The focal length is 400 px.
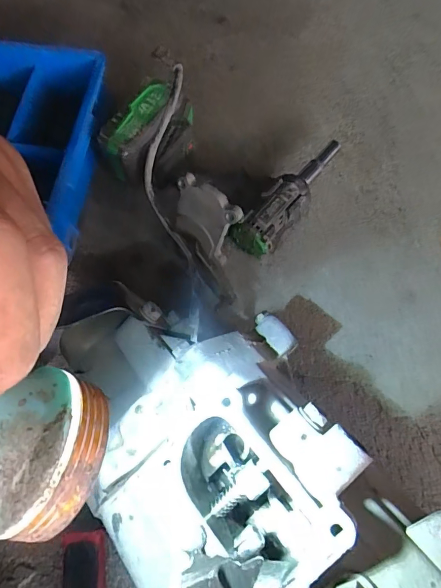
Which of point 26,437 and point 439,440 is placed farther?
point 439,440

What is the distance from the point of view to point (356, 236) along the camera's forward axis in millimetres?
529

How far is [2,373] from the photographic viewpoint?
0.10 metres

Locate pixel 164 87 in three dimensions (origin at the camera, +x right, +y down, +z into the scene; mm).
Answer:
(-71, -262, 506)

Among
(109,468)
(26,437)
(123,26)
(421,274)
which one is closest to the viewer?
(26,437)

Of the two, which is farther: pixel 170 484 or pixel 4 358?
pixel 170 484

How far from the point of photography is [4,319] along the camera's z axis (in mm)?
88

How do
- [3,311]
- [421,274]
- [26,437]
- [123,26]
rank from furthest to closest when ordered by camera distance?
[123,26] > [421,274] > [26,437] > [3,311]

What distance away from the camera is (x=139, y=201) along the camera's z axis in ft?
1.66

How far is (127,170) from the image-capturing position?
0.49 metres

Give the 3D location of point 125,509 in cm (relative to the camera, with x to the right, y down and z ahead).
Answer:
(-7.0, 15.8, 29.3)

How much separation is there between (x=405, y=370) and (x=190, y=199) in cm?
31.7

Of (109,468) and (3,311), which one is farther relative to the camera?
(109,468)

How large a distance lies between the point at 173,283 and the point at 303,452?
31.4 centimetres

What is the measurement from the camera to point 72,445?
120mm

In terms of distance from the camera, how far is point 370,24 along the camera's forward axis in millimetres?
723

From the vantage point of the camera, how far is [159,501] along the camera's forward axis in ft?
0.94

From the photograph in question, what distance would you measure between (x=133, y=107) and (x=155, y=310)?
11.37 inches

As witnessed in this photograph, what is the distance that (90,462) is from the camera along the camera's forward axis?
0.12m

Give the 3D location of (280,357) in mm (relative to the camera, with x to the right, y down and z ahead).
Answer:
(53, 56, 352)

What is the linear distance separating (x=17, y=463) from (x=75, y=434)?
17mm

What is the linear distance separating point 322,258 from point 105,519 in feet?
1.23

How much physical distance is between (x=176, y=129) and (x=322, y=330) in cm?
31.0
